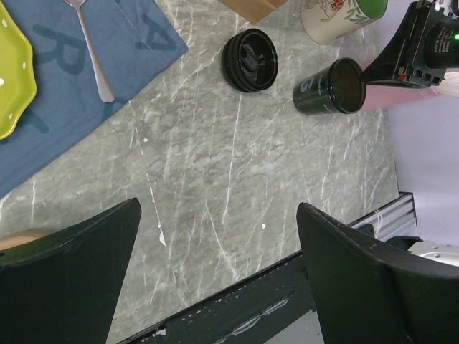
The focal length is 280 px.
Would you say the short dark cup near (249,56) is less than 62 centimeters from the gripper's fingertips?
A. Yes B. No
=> A. Yes
